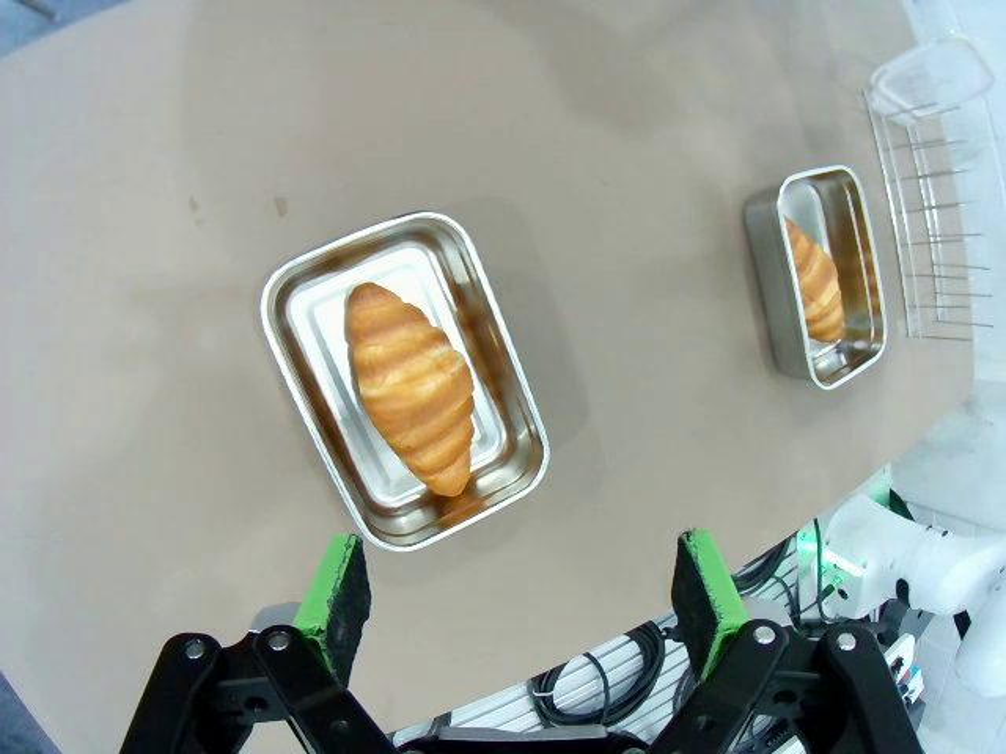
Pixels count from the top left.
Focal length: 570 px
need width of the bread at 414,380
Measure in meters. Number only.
0.066

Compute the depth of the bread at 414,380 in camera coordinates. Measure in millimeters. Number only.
328

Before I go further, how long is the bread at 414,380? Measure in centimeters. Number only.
12.7

